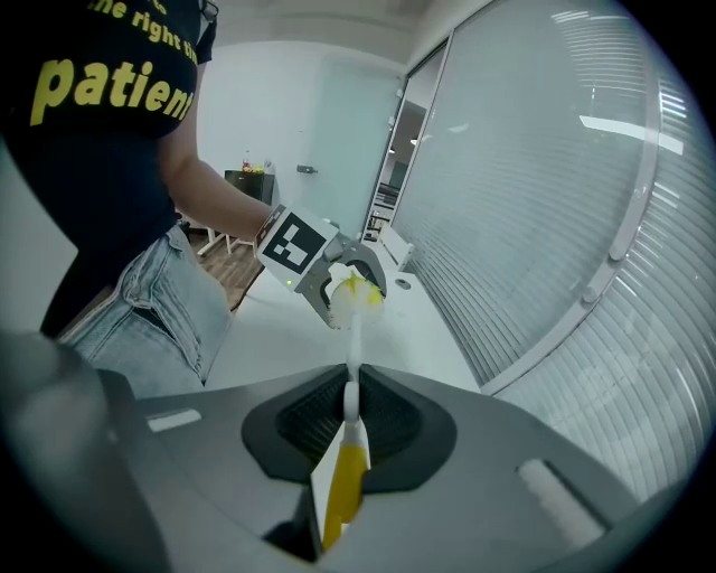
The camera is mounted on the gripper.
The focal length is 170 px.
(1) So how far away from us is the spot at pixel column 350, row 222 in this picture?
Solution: ~216.6 cm
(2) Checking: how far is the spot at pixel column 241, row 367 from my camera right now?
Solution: ~25.8 cm
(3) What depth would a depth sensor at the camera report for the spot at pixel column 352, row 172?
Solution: ~177.5 cm
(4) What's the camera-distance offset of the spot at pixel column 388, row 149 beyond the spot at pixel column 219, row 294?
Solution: ~137.8 cm
